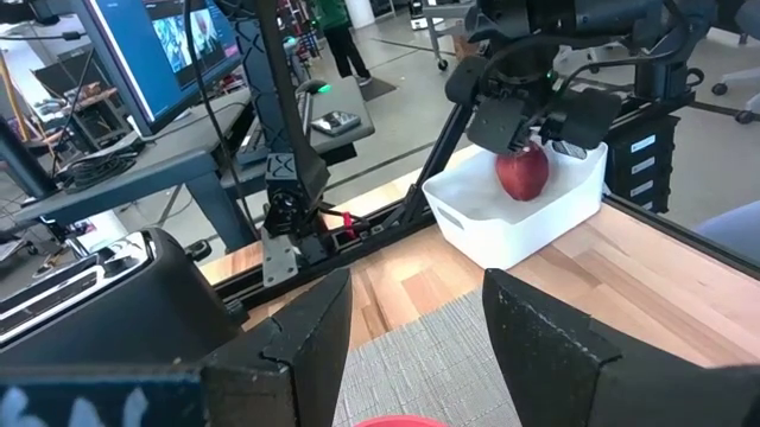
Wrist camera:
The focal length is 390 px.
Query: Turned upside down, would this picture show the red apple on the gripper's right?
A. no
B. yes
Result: A
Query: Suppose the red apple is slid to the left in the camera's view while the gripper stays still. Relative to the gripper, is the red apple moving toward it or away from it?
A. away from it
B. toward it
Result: B
